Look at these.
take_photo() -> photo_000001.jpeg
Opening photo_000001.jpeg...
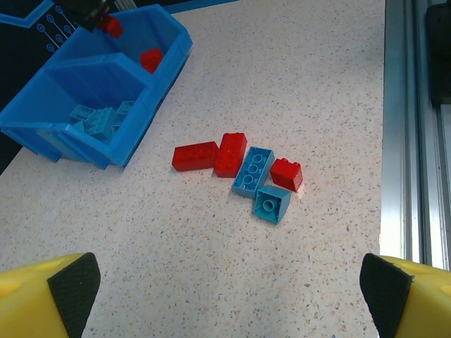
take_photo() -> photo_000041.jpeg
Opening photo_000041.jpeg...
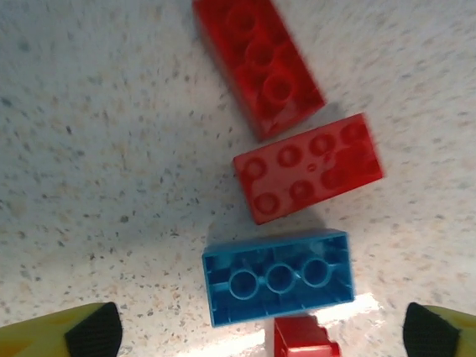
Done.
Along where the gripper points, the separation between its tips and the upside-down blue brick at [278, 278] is 5 cm.
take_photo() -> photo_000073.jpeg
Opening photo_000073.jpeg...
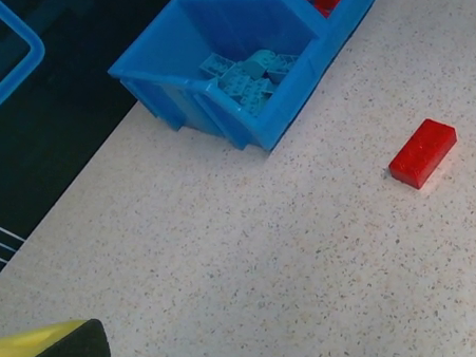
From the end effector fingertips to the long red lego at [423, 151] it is 31 cm.
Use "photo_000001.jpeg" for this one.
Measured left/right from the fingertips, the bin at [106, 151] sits 18 cm to the left.
